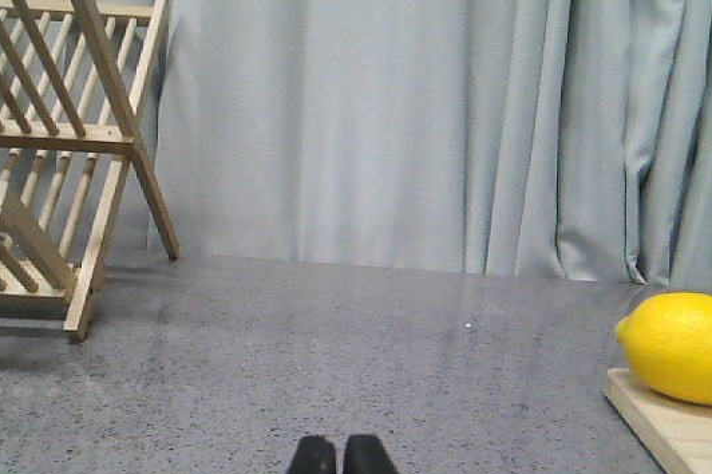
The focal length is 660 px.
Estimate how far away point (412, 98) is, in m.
0.73
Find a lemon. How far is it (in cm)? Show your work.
Location: (695, 347)
Opposite edges: (691, 292), (691, 401)
Size in the image = 401 − 292 = 109 px
Physical size ≈ 6.3 cm
Distance from the camera = focal length × physical size / size in the image = 660 × 6.3 / 109 = 38.1 cm
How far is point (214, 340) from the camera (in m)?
0.51
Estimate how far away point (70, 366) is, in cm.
44.8
